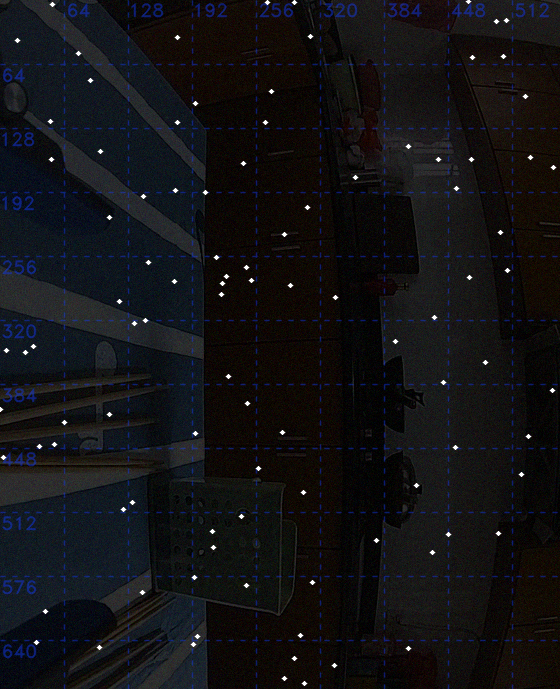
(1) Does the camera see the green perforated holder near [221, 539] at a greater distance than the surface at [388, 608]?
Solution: No
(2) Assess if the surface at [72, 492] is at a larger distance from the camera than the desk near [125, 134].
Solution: No
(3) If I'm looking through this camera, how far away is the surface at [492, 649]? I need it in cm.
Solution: 153 centimeters
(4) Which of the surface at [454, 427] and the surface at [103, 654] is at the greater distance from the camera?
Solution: The surface at [454, 427]
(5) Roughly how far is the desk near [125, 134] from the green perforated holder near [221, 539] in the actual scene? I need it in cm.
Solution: 43 centimeters
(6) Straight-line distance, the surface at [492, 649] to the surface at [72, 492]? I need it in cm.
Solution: 213 centimeters
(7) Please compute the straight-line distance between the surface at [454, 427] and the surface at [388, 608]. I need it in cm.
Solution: 97 centimeters
